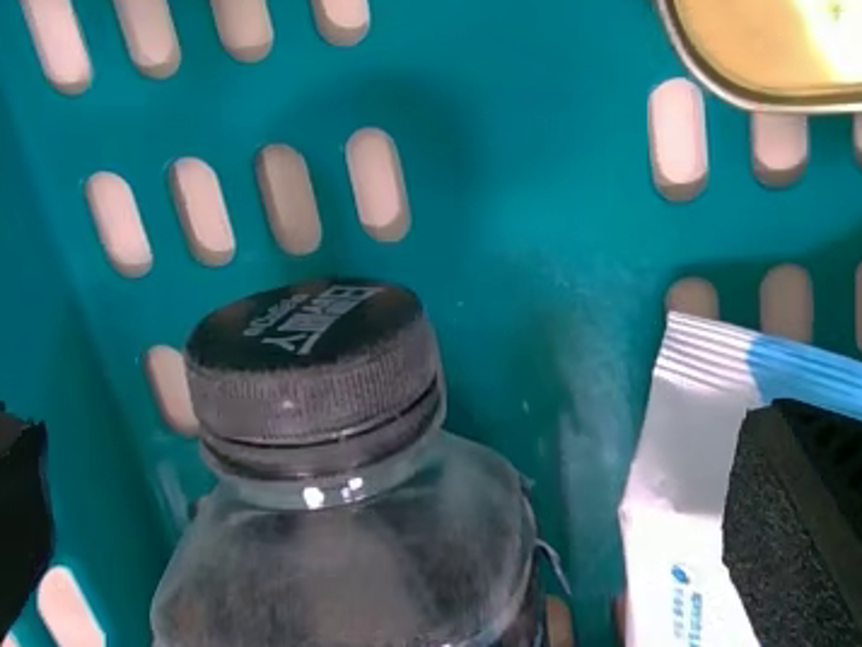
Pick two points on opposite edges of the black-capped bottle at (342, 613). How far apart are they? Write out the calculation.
Actual span ≈ 6.6 cm
Endpoints: (150, 623), (543, 604)
Span in the image = √((543 − 150)² + (623 − 604)²) = 393 px
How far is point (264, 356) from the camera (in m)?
0.142
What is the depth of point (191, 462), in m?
0.211
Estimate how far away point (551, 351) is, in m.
0.190
